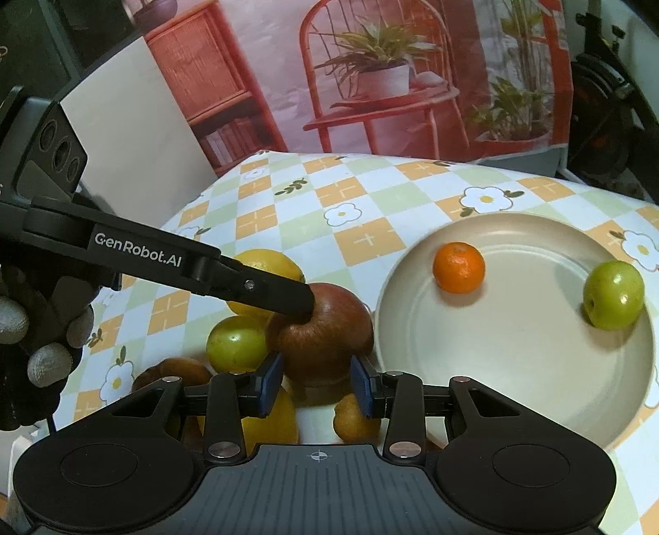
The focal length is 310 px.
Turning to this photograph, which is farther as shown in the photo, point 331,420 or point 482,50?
point 482,50

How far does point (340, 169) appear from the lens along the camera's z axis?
1.338ft

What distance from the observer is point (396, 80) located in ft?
2.150

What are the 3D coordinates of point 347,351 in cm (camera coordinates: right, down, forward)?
(1.7, 3.4, 16.0)

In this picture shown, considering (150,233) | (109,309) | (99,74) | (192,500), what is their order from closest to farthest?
(192,500) < (150,233) < (109,309) < (99,74)

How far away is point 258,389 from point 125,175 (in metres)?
1.265

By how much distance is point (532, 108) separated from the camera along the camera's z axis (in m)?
0.687

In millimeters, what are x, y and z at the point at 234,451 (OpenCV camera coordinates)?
(-17, 34, 56)

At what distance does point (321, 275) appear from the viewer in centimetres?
27.0

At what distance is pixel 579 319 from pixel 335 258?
21.2cm

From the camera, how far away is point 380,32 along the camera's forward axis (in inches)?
21.95

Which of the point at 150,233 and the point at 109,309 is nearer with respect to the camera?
the point at 150,233

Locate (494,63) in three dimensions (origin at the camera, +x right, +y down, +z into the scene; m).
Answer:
(0.520, -0.655, 0.601)

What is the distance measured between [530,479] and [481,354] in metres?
0.145

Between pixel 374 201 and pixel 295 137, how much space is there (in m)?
0.536

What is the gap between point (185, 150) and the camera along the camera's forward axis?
984mm

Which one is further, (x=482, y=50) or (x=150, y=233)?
(x=482, y=50)

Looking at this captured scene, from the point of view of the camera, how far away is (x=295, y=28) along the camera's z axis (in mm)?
540

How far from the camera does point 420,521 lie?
0.116ft

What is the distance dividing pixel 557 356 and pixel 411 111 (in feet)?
2.587

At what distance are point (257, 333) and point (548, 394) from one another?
7.48 inches

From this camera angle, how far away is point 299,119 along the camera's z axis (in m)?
0.717

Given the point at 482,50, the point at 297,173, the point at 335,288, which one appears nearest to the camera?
the point at 335,288
